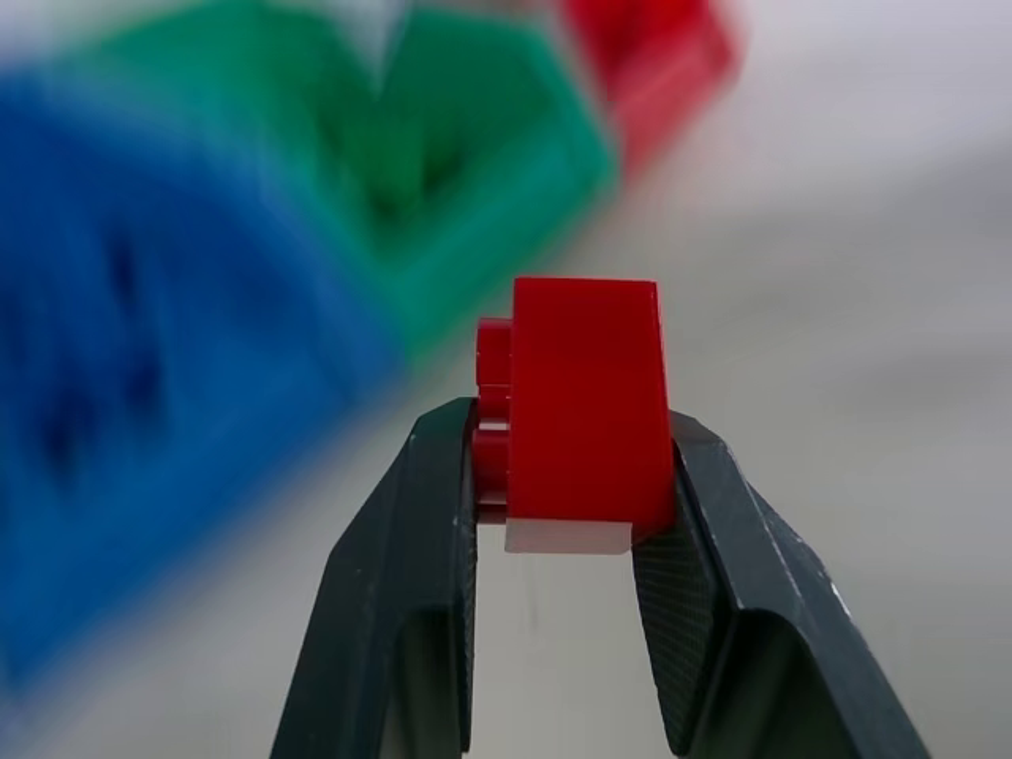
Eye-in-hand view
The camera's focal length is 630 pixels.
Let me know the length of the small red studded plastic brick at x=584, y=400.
~0.036 meters
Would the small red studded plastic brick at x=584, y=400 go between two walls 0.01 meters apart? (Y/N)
N
